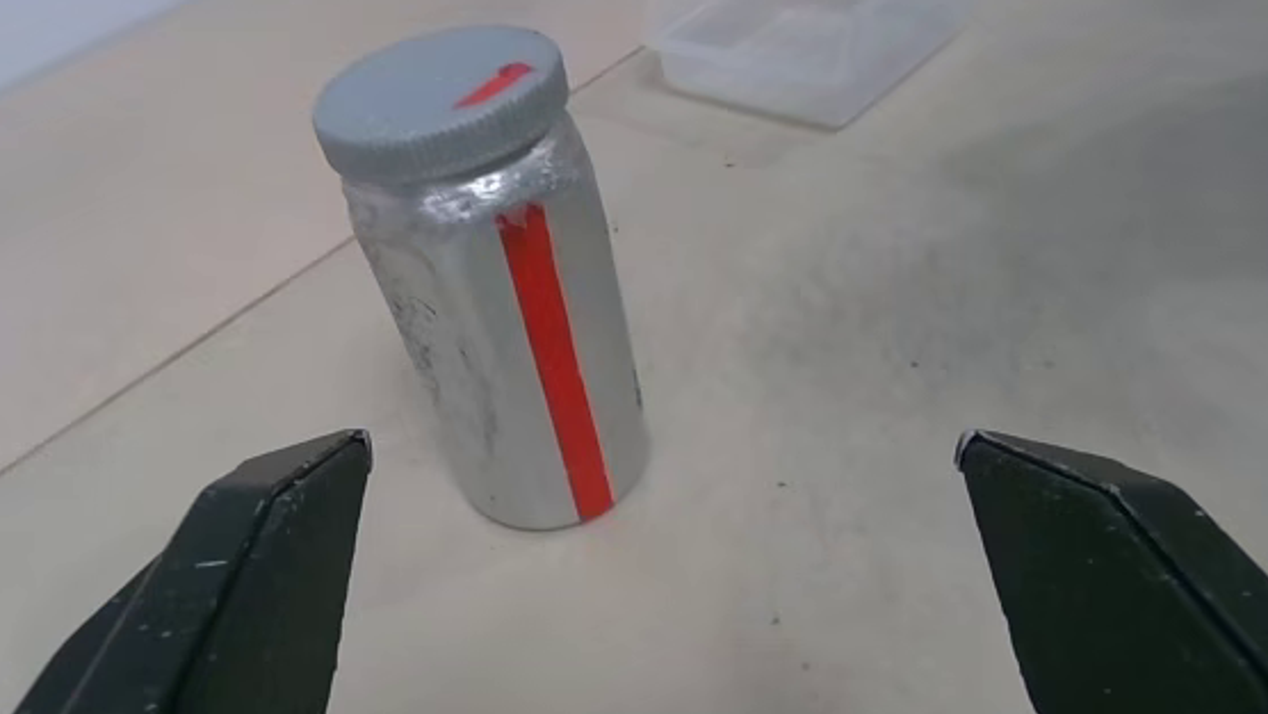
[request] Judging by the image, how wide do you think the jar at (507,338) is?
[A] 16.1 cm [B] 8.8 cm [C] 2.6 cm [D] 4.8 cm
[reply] D
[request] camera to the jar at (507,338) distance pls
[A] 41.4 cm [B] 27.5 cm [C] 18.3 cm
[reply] C
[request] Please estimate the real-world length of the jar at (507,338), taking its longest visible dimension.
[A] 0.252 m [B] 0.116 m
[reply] B
